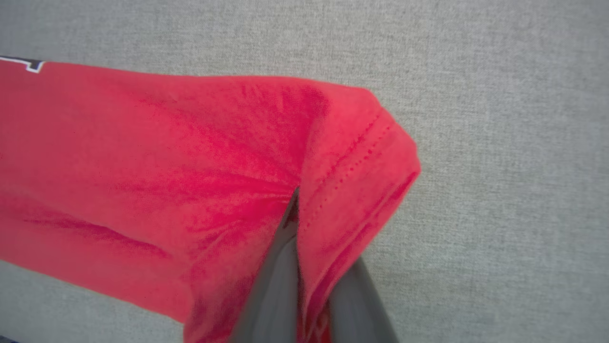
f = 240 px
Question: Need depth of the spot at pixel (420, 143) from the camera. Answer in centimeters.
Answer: about 12.2 centimeters

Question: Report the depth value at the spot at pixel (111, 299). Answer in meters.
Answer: about 0.145 meters

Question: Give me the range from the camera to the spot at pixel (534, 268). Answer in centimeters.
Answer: about 11.5 centimeters

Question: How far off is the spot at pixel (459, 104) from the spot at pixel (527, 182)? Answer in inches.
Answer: about 2.1 inches

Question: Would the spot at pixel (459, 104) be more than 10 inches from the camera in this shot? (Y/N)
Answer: N

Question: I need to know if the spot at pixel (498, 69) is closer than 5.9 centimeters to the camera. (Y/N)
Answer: N

